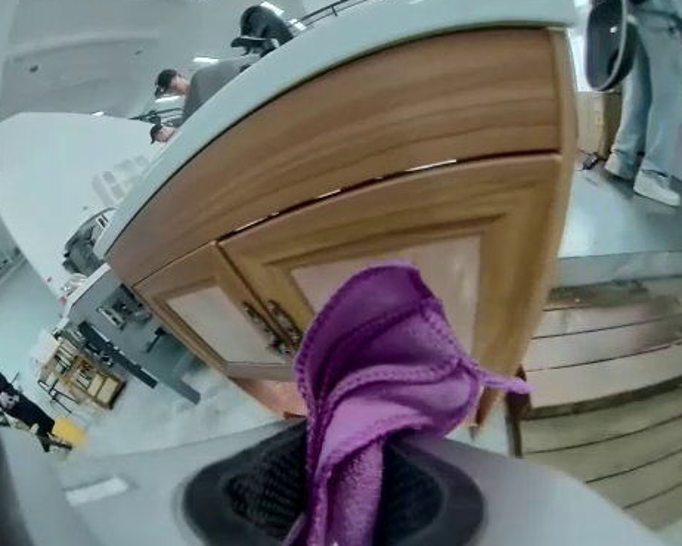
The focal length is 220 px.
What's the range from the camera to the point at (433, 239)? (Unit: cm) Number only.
17.4
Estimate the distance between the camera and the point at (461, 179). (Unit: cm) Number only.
14.0
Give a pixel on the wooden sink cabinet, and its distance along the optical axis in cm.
(353, 157), 15.1 cm
